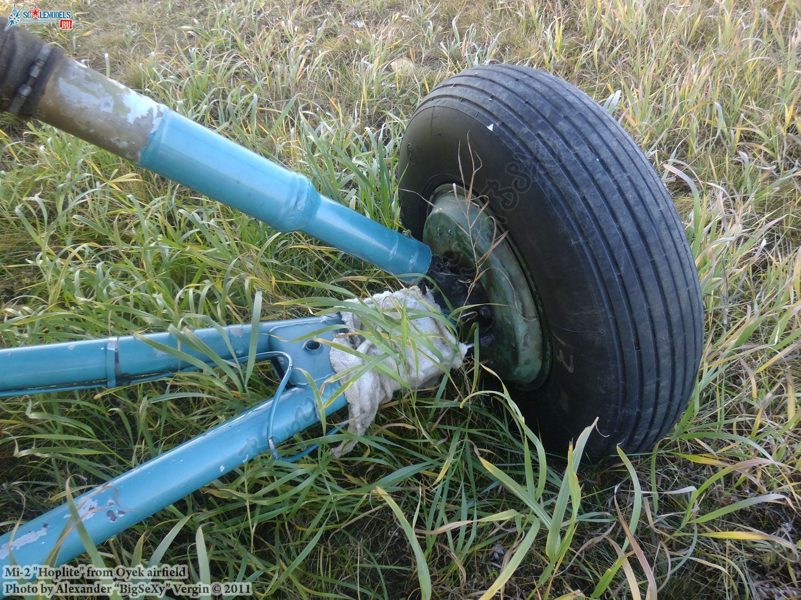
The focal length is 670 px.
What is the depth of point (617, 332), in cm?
83.1
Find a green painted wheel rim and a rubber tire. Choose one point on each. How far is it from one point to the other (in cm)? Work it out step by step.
Green painted wheel rim: pixel (496, 278), depth ≈ 96.0 cm
Rubber tire: pixel (571, 247), depth ≈ 83.4 cm
Gap in the image plane ≈ 8.2 cm
Depth gap = 96.0 - 83.4 = 12.6 cm
Distance = √(gap in the image plane² + depth gap²) = √(8.2² + 12.6²) = 15.0 cm
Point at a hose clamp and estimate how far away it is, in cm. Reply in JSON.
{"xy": [30, 81], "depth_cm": 73.9}
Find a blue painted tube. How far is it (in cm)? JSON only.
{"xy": [273, 194], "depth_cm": 89.1}
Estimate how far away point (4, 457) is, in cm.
105.5
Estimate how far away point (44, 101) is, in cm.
75.6
